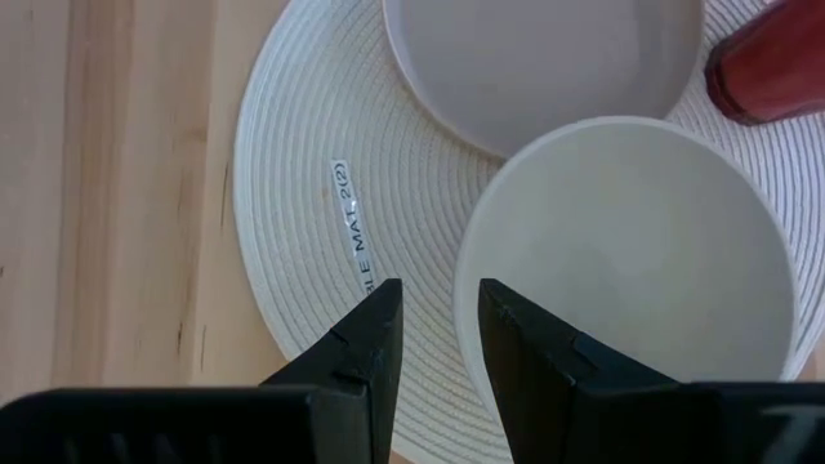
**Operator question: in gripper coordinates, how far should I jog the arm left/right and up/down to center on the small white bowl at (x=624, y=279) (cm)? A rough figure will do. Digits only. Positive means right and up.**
[11, -5]

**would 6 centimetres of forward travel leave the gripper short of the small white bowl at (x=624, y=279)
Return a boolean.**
True

